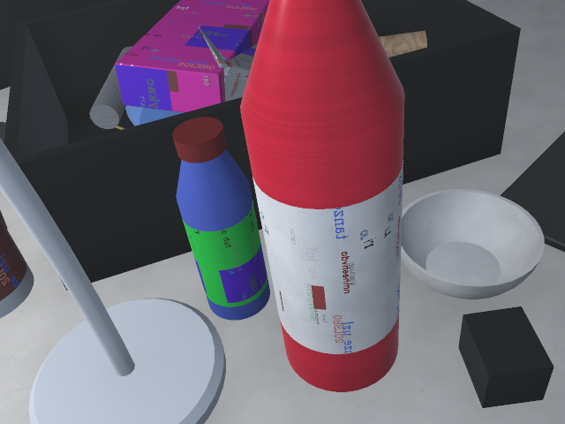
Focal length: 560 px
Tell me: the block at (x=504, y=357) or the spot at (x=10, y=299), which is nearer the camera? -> The block at (x=504, y=357)
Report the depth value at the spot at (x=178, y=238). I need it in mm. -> About 452 mm
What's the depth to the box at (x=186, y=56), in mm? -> About 455 mm
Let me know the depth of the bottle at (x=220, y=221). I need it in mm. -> About 342 mm
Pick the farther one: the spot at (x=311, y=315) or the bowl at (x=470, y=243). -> The bowl at (x=470, y=243)
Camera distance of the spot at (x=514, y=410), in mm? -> About 326 mm
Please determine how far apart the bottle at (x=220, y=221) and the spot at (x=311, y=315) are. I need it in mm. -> About 83 mm
